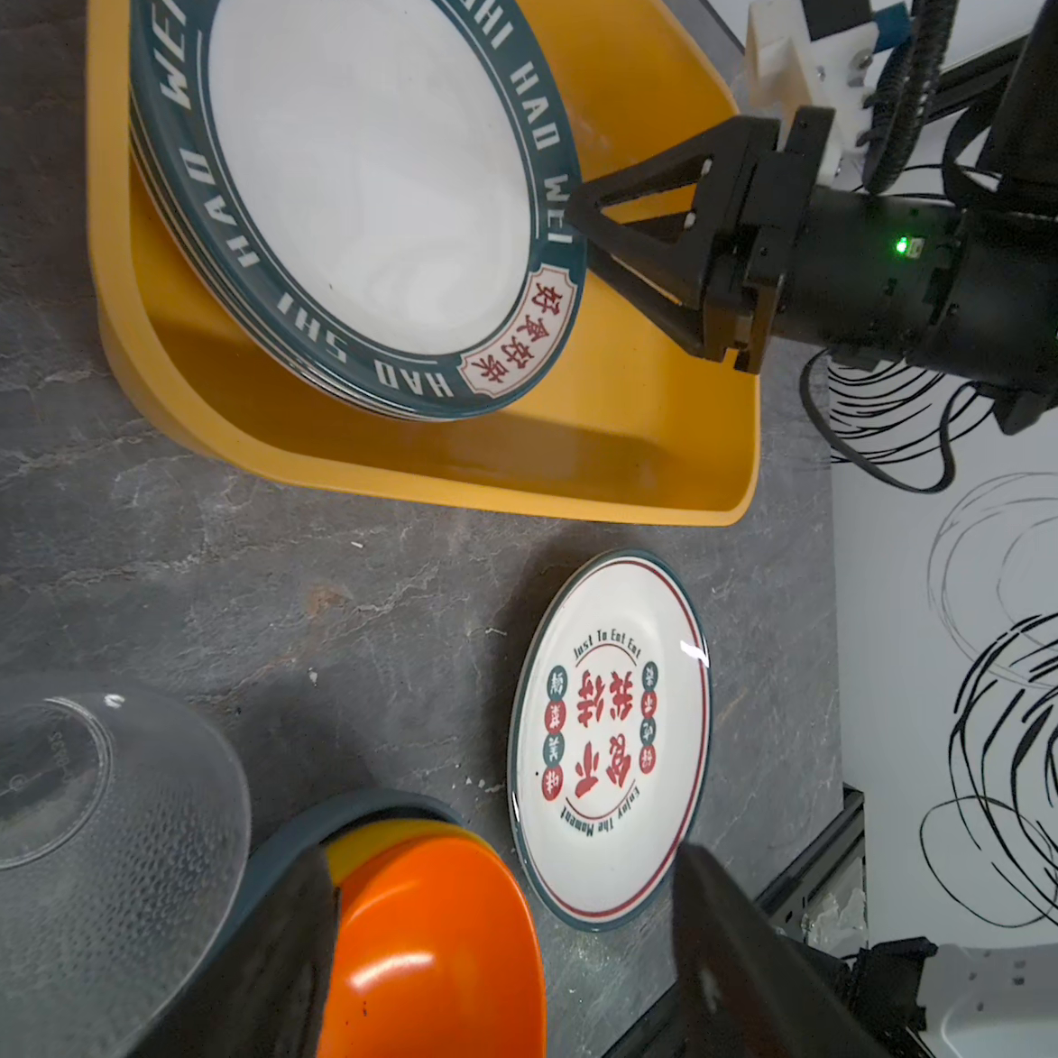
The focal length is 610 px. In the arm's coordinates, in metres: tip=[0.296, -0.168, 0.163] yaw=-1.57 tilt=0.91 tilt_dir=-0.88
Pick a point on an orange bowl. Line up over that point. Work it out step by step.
Orange bowl: at (437, 961)
Where the gripper would land: (170, 712)
Gap right in the picture ≈ 0.081 m
Gap up in the picture ≈ -0.093 m
Picture right, in the arm's axes = (cos(yaw), sin(yaw)) = (cos(-1.57), sin(-1.57)) = (0.001, -1.000)
Picture up, in the arm's axes = (-sin(yaw), cos(yaw)) = (1.000, 0.001)
Move = gap right × picture right + gap up × picture up = 0.081 × (0.001, -1.000) + (-0.093) × (1.000, 0.001) = (-0.093, -0.081) m
New position = tip + move = (0.296, -0.168) + (-0.093, -0.081) = (0.203, -0.249) m
Distance to move = √((-0.093)² + (-0.081)²) = 0.123 m
Lined up to begin with (within 0.02 m)? 0.123 ≥ 0.02, so no
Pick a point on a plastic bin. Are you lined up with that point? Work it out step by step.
Plastic bin: at (630, 439)
Where the gripper would land: (170, 712)
Gap right in the picture ≈ 0.273 m
Gap up in the picture ≈ 0.123 m
Picture right, in the arm's axes = (cos(yaw), sin(yaw)) = (cos(-1.57), sin(-1.57)) = (0.001, -1.000)
Picture up, in the arm's axes = (-sin(yaw), cos(yaw)) = (1.000, 0.001)
Move = gap right × picture right + gap up × picture up = 0.273 × (0.001, -1.000) + 0.123 × (1.000, 0.001) = (0.123, -0.273) m
New position = tip + move = (0.296, -0.168) + (0.123, -0.273) = (0.419, -0.441) m
Distance to move = √(0.123² + (-0.273)²) = 0.299 m
Lined up (within 0.02 m)? 0.299 ≥ 0.02, so no
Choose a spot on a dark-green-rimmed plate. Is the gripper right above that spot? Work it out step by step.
Dark-green-rimmed plate: at (354, 139)
Where the gripper would land: (170, 712)
Gap right in the picture ≈ 0.048 m
Gap up in the picture ≈ 0.196 m
Picture right, in the arm's axes = (cos(yaw), sin(yaw)) = (cos(-1.57), sin(-1.57)) = (0.001, -1.000)
Picture up, in the arm's axes = (-sin(yaw), cos(yaw)) = (1.000, 0.001)
Move = gap right × picture right + gap up × picture up = 0.048 × (0.001, -1.000) + 0.196 × (1.000, 0.001) = (0.196, -0.048) m
New position = tip + move = (0.296, -0.168) + (0.196, -0.048) = (0.492, -0.216) m
Distance to move = √(0.196² + (-0.048)²) = 0.202 m
Lined up (within 0.02 m)? 0.202 ≥ 0.02, so no
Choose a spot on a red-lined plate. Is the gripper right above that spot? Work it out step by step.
Red-lined plate: at (612, 706)
Where the gripper would land: (170, 712)
Gap right in the picture ≈ 0.254 m
Gap up in the picture ≈ -0.037 m
Picture right, in the arm's axes = (cos(yaw), sin(yaw)) = (cos(-1.57), sin(-1.57)) = (0.001, -1.000)
Picture up, in the arm's axes = (-sin(yaw), cos(yaw)) = (1.000, 0.001)
Move = gap right × picture right + gap up × picture up = 0.254 × (0.001, -1.000) + (-0.037) × (1.000, 0.001) = (-0.037, -0.254) m
New position = tip + move = (0.296, -0.168) + (-0.037, -0.254) = (0.259, -0.422) m
Distance to move = √((-0.037)² + (-0.254)²) = 0.257 m
Lined up (within 0.02 m)? 0.257 ≥ 0.02, so no
